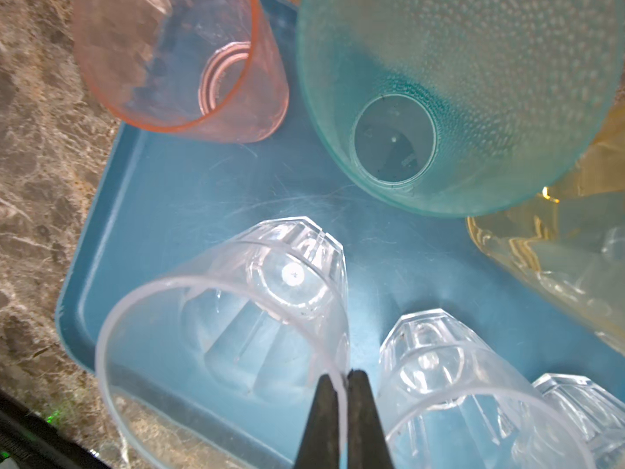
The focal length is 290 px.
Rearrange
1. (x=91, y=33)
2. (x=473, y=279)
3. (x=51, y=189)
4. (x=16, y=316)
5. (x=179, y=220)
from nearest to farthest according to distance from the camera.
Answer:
1. (x=91, y=33)
2. (x=473, y=279)
3. (x=179, y=220)
4. (x=51, y=189)
5. (x=16, y=316)

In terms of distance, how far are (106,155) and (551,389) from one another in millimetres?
335

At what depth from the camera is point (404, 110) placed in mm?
173

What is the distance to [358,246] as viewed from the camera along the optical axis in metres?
0.191

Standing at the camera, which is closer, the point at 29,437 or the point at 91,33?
the point at 91,33

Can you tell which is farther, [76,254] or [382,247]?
[76,254]

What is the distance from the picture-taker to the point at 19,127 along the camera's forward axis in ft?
0.754

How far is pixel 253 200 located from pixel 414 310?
127mm

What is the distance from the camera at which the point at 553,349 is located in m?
0.178

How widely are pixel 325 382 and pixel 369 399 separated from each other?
0.046 ft

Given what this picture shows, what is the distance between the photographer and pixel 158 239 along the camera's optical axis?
0.711 ft

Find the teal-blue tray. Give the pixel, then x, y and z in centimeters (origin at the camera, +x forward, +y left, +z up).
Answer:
[207,190], at (20.4, 6.9, 2.8)

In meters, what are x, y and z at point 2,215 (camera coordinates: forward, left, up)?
(0.243, 0.227, 0.014)

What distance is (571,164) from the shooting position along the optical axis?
0.063 meters

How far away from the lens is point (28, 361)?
26.1cm

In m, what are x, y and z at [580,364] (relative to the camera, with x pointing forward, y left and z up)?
(0.176, -0.177, -0.080)

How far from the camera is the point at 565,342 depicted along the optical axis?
17.6cm

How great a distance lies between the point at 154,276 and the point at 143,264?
0.035 ft
